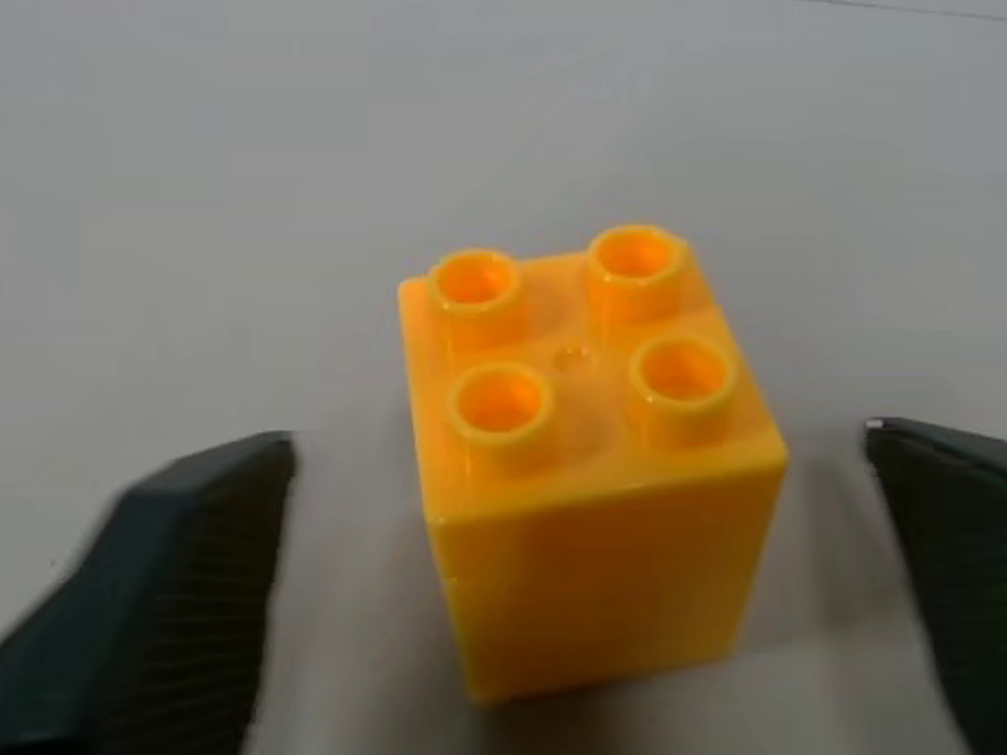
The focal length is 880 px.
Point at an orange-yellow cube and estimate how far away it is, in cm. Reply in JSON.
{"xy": [601, 449], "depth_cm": 7.9}
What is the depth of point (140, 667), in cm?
6.1
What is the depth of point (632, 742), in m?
0.096
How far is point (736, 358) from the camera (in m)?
0.084
